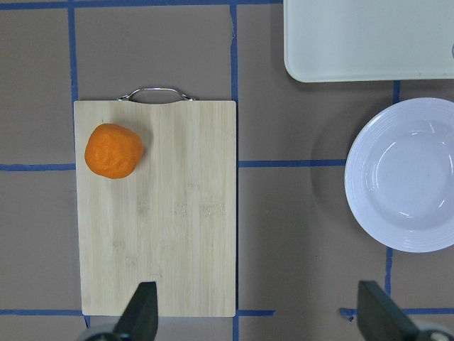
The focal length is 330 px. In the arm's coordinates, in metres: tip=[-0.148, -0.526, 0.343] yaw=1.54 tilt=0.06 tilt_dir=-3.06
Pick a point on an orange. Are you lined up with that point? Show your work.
Orange: pixel (113, 150)
Going straight down, the gripper lands at: (240, 197)
Error right in the image ≈ -0.163 m
Error up in the image ≈ 0.075 m
Image right, in the arm's axes = (cos(yaw), sin(yaw)) = (cos(1.54), sin(1.54)) = (0.031, 1.000)
Image up, in the arm's axes = (-sin(yaw), cos(yaw)) = (-1.000, 0.031)
Move = error right * image right + error up * image up = -0.163 * (0.031, 1.000) + 0.075 * (-1.000, 0.031) = (-0.080, -0.161) m
Goal = tip + move = (-0.148, -0.526) + (-0.080, -0.161) = (-0.228, -0.687) m
Length of the move = sqrt((-0.080)^2 + (-0.161)^2) = 0.180 m
Lined up (within 0.02 m)? 0.180 >= 0.02, so no
